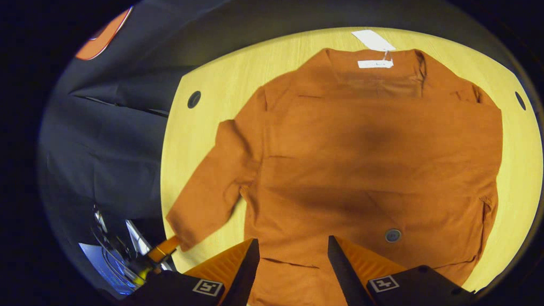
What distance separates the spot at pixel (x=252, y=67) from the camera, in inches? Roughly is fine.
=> 13
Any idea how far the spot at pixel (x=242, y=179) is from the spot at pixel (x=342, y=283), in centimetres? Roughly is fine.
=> 23
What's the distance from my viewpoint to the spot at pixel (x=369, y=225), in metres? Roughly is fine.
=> 0.18
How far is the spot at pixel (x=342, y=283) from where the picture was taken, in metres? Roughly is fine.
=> 0.08
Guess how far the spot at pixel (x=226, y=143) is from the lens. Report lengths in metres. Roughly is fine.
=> 0.30
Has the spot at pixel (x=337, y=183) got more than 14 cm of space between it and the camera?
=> yep
